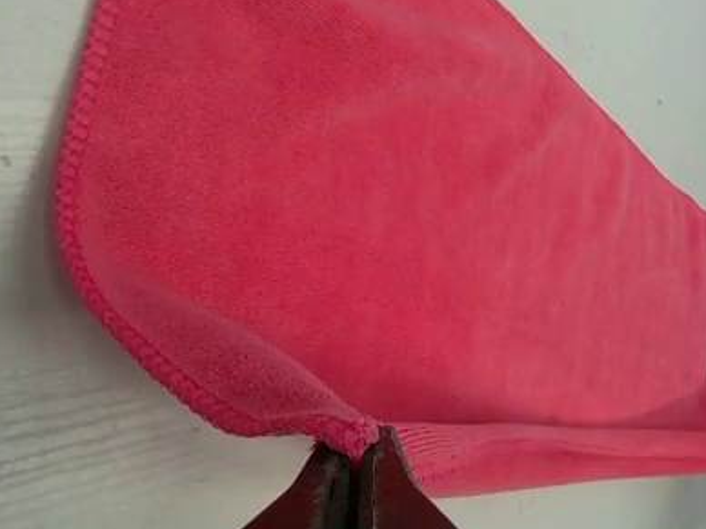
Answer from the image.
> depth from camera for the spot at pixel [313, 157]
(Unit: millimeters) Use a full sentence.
The spot at pixel [313, 157] lies at roughly 249 mm from the camera.
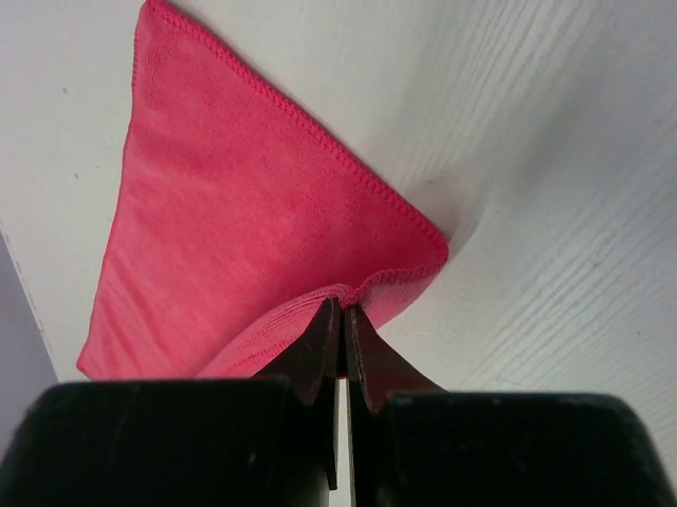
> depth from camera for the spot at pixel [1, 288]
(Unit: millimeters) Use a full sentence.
The spot at pixel [1, 288] lies at roughly 590 mm from the camera.
